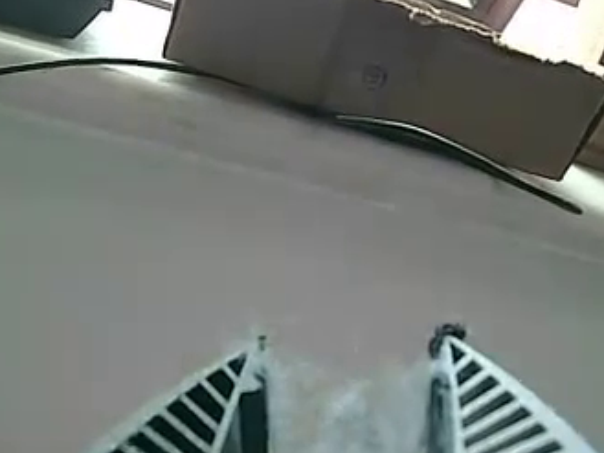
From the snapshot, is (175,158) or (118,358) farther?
(118,358)

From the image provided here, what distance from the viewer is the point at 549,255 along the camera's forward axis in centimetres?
40.8

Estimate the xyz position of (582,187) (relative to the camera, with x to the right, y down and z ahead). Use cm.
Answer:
(13.6, -1.9, 40.0)

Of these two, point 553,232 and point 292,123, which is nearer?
point 292,123

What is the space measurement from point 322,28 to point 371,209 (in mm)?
93

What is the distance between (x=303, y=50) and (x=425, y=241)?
11.6cm

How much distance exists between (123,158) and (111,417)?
0.134m

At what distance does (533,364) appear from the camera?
0.438 metres

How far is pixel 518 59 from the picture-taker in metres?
0.335

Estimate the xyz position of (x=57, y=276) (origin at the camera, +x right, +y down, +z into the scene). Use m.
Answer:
(-0.108, 0.022, 0.368)

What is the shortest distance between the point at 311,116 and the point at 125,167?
0.082 metres

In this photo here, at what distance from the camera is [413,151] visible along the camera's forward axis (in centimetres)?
35.0

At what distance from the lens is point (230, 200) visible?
36.6 cm

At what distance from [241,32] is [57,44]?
0.069 m

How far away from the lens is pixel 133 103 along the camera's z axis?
31.6 cm

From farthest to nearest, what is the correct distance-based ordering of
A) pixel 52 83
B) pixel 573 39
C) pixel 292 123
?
pixel 573 39 → pixel 292 123 → pixel 52 83

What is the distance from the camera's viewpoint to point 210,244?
0.375 m

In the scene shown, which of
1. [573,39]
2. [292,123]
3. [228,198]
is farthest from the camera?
[573,39]

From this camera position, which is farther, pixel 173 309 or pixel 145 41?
pixel 173 309

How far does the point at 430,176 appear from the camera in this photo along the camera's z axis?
1.154 feet

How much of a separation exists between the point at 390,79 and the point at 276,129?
5.0 centimetres

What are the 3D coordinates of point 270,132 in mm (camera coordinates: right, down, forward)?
(-12, -37, 332)

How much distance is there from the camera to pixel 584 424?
1.517 feet
